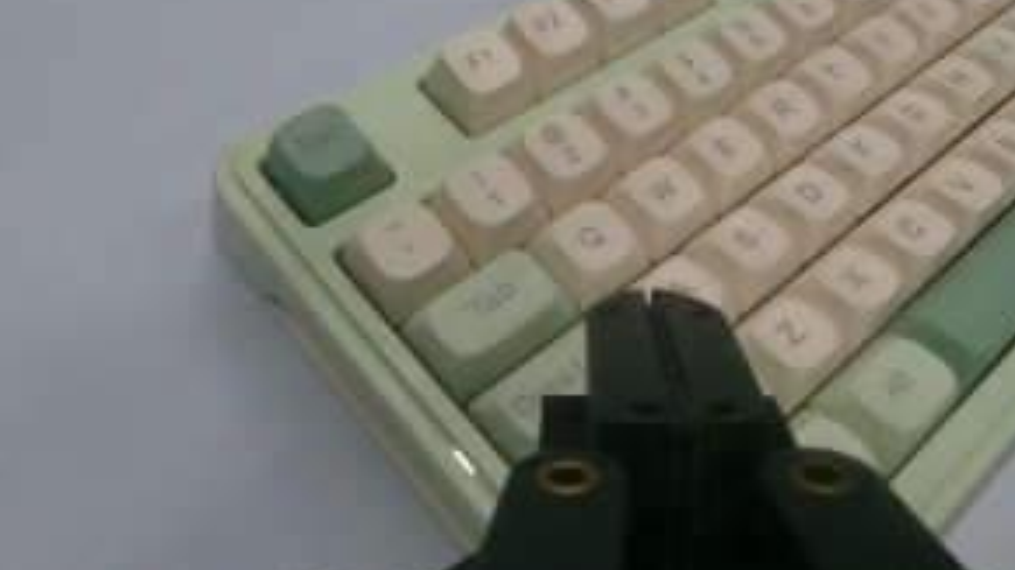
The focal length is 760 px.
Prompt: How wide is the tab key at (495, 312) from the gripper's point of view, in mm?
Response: approximately 17 millimeters

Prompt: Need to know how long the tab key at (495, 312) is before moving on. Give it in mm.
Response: approximately 26 millimeters

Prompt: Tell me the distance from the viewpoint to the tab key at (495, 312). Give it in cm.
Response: approximately 13.1 centimeters

